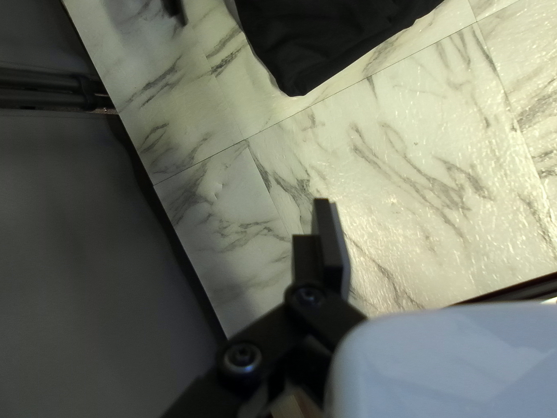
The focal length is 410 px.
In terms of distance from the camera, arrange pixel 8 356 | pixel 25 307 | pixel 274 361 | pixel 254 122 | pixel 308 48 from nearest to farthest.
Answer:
pixel 274 361, pixel 8 356, pixel 25 307, pixel 308 48, pixel 254 122

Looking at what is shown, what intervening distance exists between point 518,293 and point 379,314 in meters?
0.171

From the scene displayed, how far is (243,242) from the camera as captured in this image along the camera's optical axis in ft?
1.952

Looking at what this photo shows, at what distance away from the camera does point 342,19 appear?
477 millimetres

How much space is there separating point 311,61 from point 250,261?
276 mm

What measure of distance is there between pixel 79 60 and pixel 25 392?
445mm

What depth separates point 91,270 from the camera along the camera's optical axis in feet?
1.566

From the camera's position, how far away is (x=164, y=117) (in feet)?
1.938

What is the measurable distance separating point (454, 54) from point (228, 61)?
0.273m

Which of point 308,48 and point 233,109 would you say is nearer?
point 308,48

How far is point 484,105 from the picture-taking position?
1.618ft

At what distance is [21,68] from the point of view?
50.7cm

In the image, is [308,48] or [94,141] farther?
[94,141]

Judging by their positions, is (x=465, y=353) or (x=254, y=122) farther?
(x=254, y=122)

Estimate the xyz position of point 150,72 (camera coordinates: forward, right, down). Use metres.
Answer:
(0.585, -0.175, -0.185)

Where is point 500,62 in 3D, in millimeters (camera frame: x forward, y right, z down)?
(482, 249, -165)

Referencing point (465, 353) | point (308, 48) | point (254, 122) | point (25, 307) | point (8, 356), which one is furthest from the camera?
point (254, 122)

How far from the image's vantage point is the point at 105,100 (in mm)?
610

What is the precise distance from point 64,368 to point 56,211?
173mm

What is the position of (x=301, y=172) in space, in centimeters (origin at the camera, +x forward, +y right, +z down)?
(55.9, 3.1, -4.7)

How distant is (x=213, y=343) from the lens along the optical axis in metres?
0.624

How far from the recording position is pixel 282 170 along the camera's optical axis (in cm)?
56.4

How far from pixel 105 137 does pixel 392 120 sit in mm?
392
